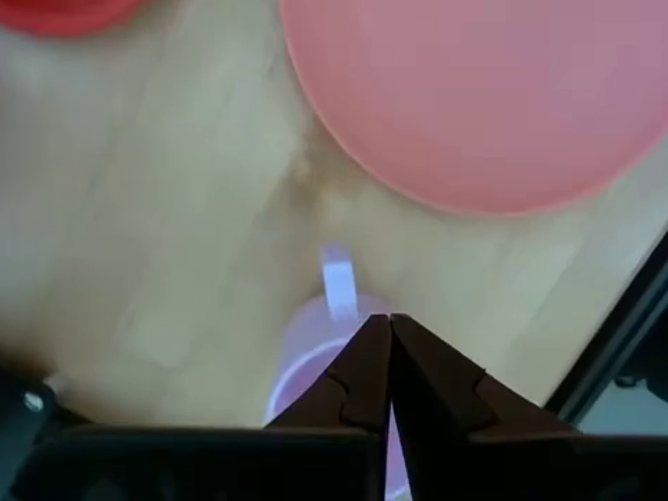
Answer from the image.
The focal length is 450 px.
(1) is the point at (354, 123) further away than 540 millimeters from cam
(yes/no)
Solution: no
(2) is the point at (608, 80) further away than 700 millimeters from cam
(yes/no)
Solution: no
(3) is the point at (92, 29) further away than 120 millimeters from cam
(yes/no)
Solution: yes
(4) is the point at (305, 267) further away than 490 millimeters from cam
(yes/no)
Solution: no
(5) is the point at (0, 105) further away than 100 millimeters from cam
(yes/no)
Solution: yes
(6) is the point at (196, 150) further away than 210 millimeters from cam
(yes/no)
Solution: yes
